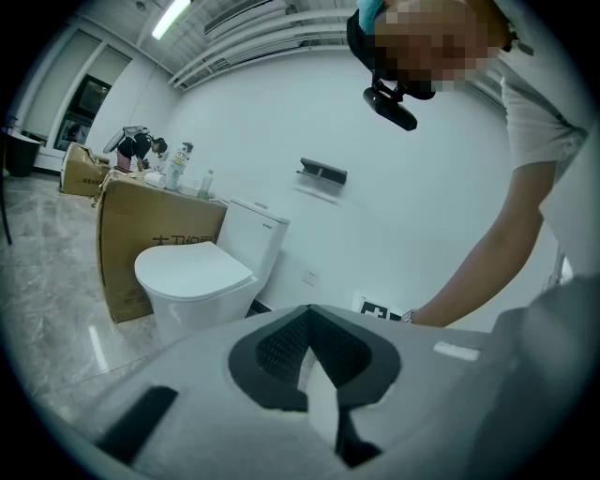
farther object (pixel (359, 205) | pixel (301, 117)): Pixel (301, 117).
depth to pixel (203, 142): 1235 mm.
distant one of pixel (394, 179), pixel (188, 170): Pixel (188, 170).
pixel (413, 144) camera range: 660 mm.
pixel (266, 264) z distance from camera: 702 mm.
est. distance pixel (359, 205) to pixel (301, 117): 815 mm.
